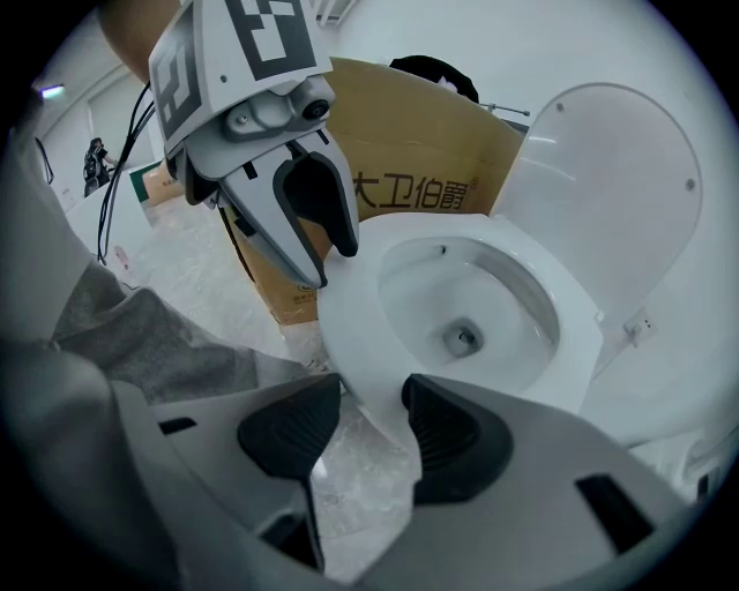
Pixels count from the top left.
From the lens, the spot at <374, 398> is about 105 millimetres away.
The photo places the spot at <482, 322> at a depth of 379 millimetres.
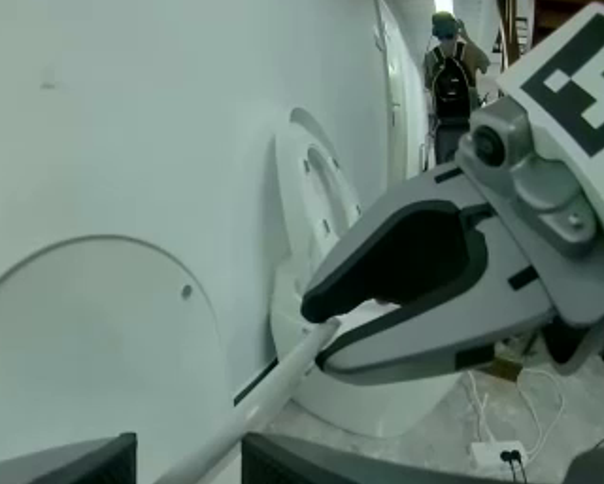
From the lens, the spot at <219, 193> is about 726 millimetres away.
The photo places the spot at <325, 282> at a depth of 164 millimetres.
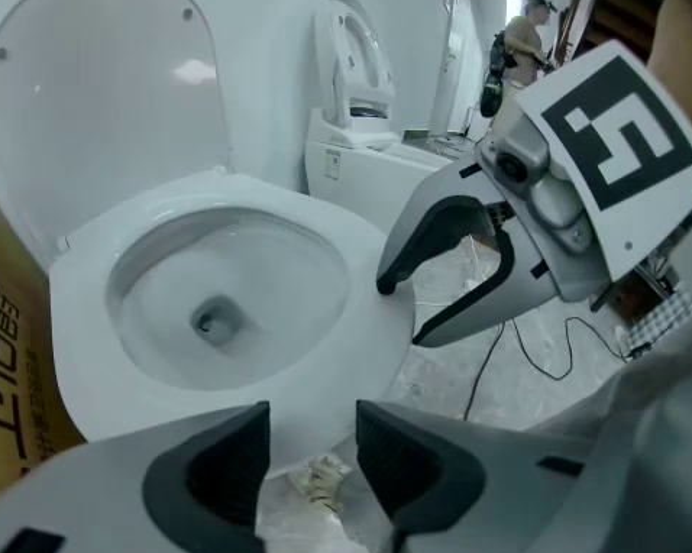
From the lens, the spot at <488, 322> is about 125 millimetres away.
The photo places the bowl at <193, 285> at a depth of 350 millimetres.
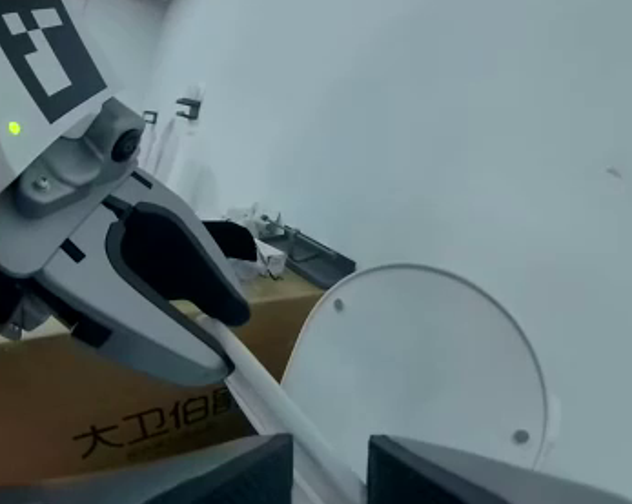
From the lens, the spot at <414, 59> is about 537 millimetres away.
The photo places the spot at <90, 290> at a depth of 82 millimetres.
